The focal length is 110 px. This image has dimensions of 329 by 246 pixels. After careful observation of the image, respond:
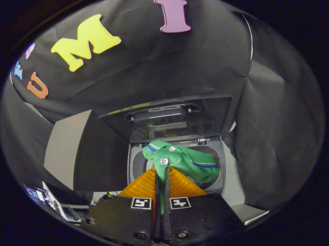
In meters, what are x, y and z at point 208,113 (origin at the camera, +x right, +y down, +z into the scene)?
(0.114, -0.028, 0.268)

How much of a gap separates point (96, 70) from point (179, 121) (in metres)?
0.559

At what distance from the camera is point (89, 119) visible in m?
0.299

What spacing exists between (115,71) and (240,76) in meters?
0.698

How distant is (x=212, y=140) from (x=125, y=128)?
12.08 inches

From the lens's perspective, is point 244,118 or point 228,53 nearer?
point 228,53

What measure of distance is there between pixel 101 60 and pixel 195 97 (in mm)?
528

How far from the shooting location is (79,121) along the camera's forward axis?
29.5 centimetres

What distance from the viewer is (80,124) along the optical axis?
0.283m

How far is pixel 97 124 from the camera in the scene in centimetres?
33.4

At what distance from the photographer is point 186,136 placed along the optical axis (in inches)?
14.97

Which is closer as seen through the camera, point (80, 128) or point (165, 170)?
point (165, 170)

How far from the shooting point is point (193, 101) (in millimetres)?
233

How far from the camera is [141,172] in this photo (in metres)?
0.419

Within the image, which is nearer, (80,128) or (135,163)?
(80,128)

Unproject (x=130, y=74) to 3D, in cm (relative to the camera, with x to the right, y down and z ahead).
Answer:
(-19.3, -31.6, 55.3)

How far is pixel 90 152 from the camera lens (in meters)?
0.270
